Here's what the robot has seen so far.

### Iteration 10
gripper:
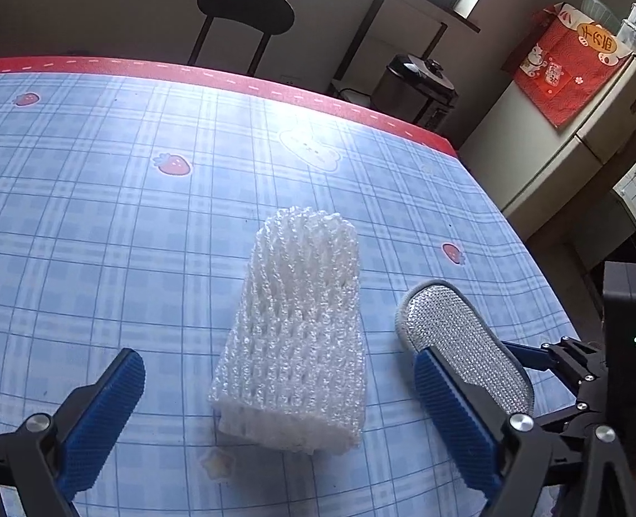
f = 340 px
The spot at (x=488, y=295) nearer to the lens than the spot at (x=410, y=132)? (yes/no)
Yes
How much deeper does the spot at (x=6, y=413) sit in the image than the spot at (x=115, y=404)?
Looks like 2.2cm.

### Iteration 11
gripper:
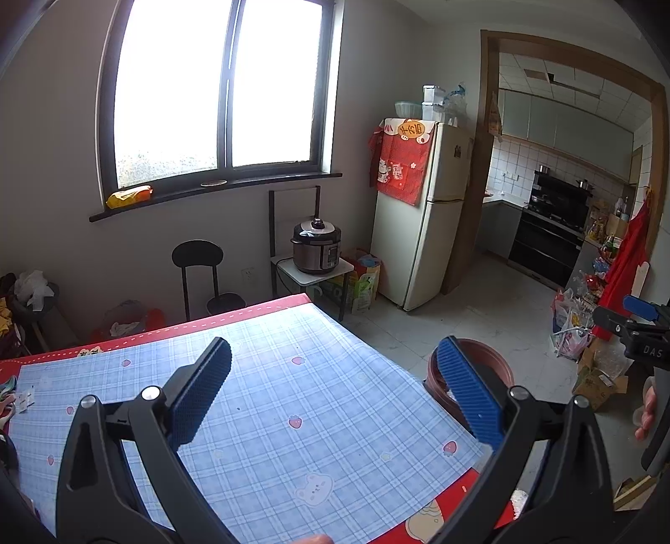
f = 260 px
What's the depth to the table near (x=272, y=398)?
Close to 46.0cm.
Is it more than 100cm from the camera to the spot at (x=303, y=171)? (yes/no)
Yes
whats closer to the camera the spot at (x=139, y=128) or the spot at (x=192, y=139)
The spot at (x=139, y=128), by the look of it.

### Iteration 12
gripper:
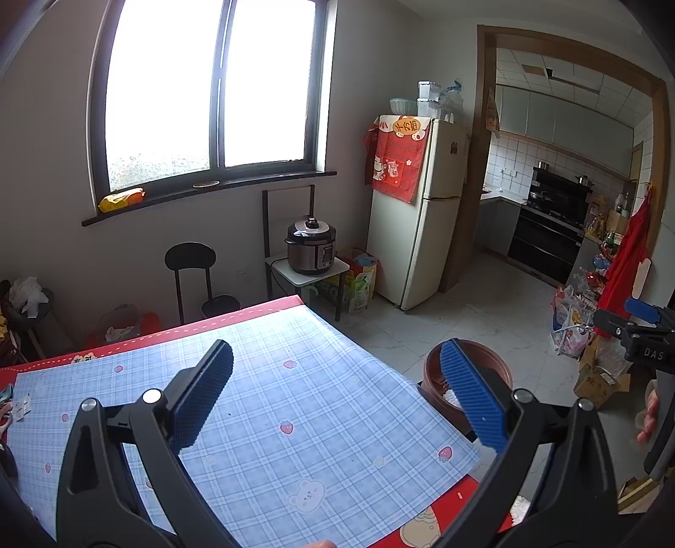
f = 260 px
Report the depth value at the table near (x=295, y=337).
About 61.8cm from the camera.
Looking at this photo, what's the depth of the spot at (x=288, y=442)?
38.0cm from the camera.
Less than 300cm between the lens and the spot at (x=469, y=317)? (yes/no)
Yes
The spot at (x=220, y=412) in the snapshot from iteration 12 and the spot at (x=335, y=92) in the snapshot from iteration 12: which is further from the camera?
My answer is the spot at (x=335, y=92) in the snapshot from iteration 12.
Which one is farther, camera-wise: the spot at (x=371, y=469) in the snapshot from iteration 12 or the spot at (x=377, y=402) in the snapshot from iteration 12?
The spot at (x=377, y=402) in the snapshot from iteration 12 is the farther one.
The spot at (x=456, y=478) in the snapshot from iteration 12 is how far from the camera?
It's about 29.8cm away.
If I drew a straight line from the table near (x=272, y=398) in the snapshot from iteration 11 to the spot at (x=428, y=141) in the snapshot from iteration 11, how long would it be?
roughly 152.7cm
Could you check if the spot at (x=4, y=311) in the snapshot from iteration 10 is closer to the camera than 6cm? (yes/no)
No
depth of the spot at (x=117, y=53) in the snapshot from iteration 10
I'd estimate 83.9cm.
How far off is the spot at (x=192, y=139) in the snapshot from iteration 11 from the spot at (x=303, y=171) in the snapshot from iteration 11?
About 78.3cm.
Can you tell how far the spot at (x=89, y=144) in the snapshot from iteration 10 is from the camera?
I'd say 21.5cm.
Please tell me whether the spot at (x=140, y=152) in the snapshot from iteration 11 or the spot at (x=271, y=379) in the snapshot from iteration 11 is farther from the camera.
the spot at (x=140, y=152) in the snapshot from iteration 11
